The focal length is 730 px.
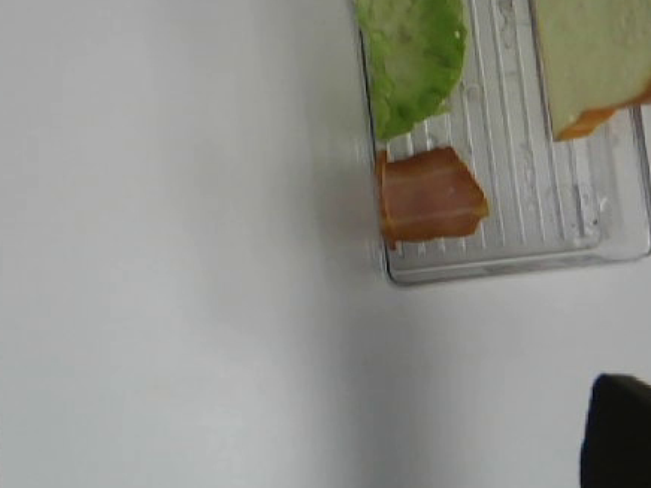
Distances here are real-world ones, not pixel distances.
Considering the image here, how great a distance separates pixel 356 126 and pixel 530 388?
6.74 inches

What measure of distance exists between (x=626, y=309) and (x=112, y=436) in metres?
0.28

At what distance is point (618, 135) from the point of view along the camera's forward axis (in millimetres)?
416

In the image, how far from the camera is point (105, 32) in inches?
15.70

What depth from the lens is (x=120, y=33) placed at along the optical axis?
0.40 m

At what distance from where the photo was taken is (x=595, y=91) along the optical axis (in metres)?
0.36

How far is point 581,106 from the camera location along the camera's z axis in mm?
375

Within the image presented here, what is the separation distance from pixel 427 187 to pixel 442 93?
5.2 cm

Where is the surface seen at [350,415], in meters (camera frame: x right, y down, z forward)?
(0.013, 0.093, 0.400)

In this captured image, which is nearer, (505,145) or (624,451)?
(624,451)

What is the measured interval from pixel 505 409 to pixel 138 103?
260 mm

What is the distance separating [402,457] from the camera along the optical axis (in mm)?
401

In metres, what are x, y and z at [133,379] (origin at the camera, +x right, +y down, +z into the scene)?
(-0.103, 0.073, 0.393)

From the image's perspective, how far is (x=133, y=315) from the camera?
0.39 metres

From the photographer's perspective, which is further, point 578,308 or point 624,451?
point 578,308

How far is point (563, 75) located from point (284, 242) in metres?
0.17

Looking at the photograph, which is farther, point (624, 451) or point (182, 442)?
point (182, 442)

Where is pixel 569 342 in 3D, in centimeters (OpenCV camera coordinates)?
(13.2, 5.3, 40.9)

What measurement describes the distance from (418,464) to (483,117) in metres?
0.19

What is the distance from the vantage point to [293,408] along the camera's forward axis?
398mm

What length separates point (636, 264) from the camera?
0.41 metres
